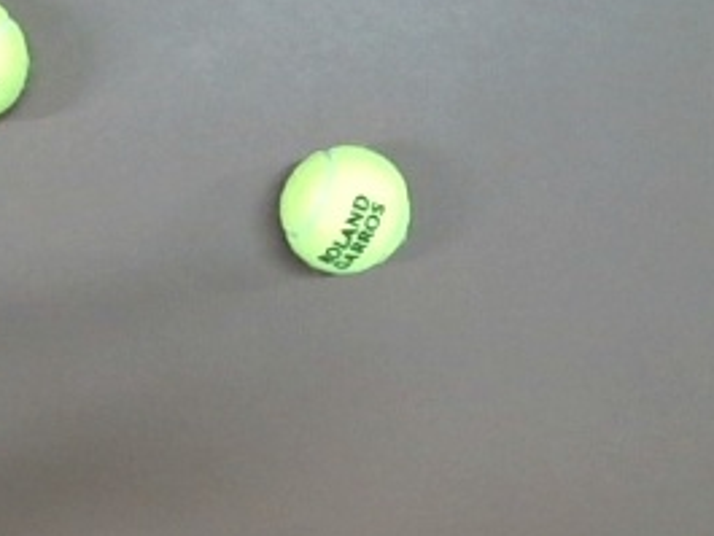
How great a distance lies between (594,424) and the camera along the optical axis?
0.643 meters

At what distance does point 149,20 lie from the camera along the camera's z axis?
22.55 inches

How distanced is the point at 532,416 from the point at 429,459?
0.214 ft

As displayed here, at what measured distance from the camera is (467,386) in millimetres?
629

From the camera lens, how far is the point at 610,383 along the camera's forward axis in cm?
64.1

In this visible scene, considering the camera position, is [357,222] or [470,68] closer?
[357,222]

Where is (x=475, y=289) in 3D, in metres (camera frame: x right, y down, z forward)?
(0.066, 0.013, 0.621)

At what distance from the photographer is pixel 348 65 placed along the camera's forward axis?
593 millimetres

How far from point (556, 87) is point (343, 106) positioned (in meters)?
0.119

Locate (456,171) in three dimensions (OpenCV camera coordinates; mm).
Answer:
(54, -54, 610)

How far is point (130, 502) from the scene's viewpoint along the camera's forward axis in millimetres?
609

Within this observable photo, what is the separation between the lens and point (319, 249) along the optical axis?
1.820ft

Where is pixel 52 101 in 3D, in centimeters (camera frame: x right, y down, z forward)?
(-17.0, -9.4, 57.1)

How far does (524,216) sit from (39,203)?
0.906ft

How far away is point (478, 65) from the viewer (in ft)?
1.979

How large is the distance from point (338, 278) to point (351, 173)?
0.082 meters

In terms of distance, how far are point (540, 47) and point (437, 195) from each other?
0.097m

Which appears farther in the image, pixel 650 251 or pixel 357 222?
pixel 650 251

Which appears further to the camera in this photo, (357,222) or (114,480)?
(114,480)

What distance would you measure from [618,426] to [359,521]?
163 mm

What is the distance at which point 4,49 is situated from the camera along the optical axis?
0.518 meters
